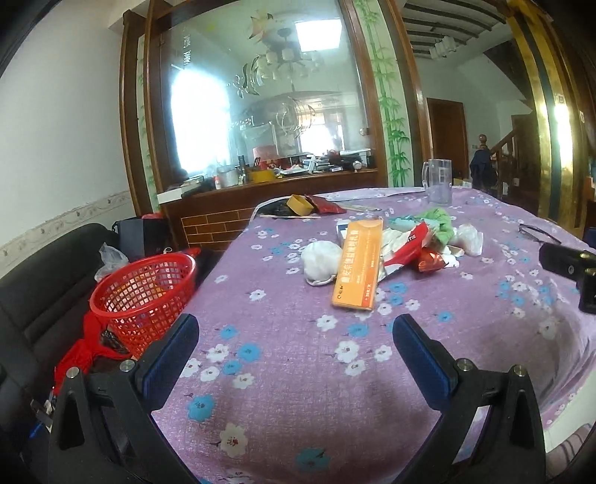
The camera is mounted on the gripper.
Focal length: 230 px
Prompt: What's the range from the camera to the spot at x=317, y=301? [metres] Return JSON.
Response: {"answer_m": 0.278}

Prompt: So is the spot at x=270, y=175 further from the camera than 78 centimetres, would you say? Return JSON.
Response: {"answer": true}

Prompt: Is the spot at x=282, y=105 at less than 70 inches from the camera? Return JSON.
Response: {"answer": true}

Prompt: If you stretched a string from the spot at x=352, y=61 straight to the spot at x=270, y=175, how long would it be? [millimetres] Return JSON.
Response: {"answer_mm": 828}

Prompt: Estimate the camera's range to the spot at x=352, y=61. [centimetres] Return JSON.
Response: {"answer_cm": 93.1}

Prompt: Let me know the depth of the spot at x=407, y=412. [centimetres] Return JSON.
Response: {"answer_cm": 11.8}

